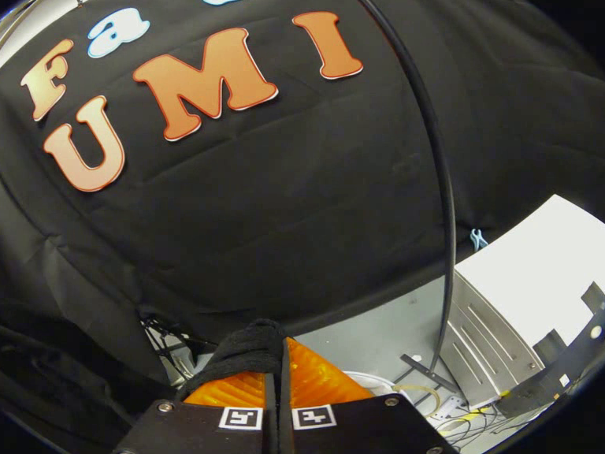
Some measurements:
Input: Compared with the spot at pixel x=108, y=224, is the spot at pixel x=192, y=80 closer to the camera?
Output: yes
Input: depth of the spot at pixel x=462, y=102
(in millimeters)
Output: 816
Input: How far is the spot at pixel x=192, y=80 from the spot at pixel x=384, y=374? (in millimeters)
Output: 1361
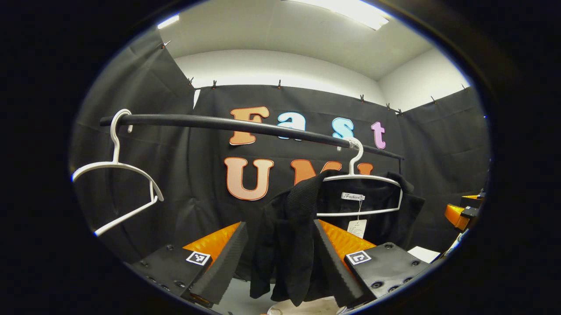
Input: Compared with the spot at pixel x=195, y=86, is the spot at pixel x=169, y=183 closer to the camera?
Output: yes
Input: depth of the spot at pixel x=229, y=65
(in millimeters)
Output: 1387
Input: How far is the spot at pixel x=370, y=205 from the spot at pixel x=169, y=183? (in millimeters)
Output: 1005
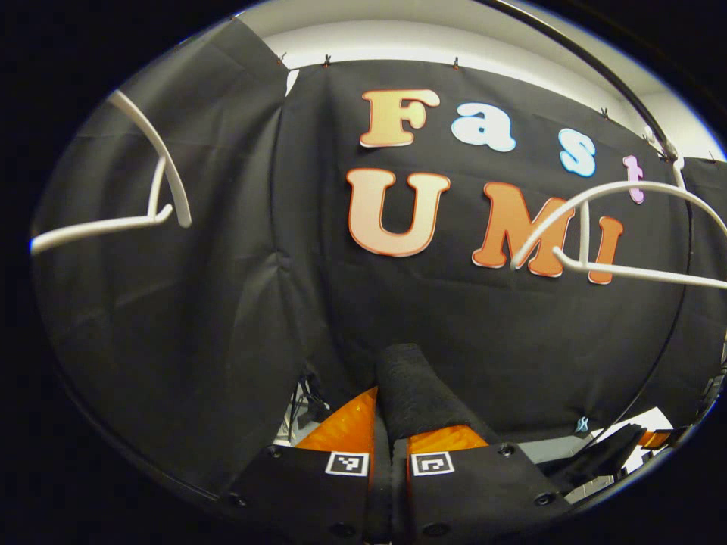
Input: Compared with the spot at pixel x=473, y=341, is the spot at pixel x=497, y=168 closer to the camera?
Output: yes
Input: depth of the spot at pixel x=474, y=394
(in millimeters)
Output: 876
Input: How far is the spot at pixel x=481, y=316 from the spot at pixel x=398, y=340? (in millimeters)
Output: 341
